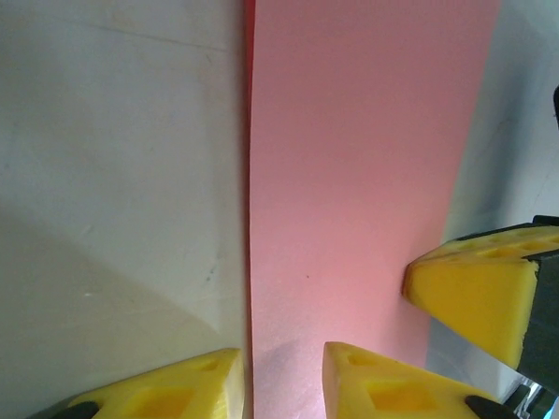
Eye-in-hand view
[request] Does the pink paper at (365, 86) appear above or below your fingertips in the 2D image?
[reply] above
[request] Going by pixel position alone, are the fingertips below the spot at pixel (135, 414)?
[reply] no
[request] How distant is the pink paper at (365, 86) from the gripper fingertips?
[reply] roughly 7.4 cm
